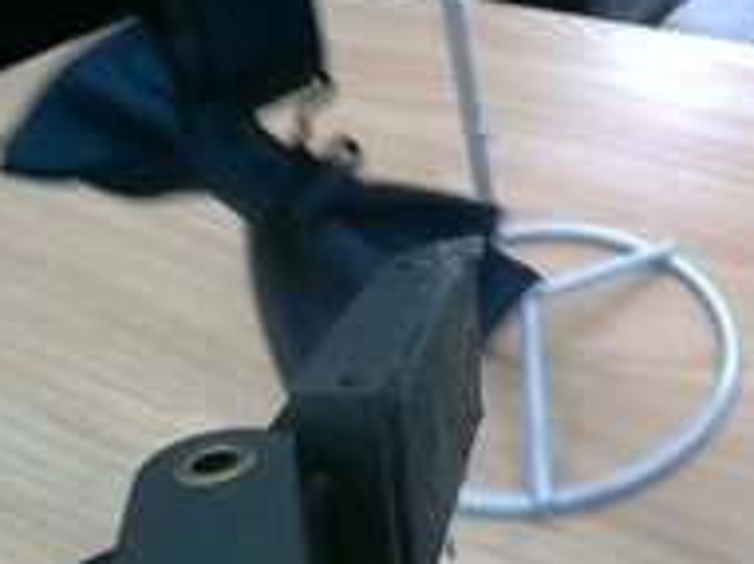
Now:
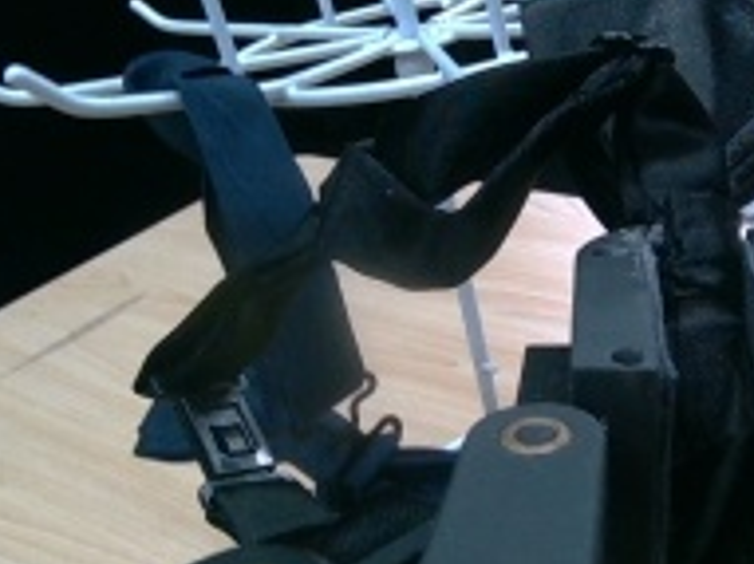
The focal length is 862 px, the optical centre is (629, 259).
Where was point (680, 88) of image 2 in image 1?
moved
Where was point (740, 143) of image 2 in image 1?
moved
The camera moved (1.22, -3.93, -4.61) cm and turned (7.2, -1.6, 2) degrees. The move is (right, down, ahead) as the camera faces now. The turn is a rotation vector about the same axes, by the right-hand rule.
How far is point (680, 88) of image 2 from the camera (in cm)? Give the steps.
In image 1: it moved, so can't triangulate
Estimated depth: about 11.8 cm
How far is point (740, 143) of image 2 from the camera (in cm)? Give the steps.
In image 1: it moved, so can't triangulate
Estimated depth: about 12.3 cm
